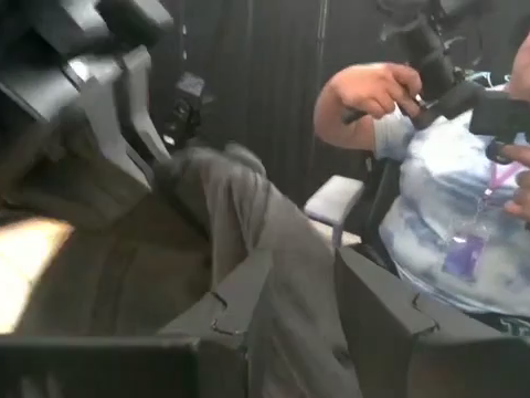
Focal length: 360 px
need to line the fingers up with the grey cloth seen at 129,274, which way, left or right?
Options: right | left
left

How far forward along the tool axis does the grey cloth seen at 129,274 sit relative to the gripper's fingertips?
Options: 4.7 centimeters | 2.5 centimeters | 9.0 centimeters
2.5 centimeters

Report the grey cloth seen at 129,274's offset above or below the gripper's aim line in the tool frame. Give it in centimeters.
1.9 centimeters down.

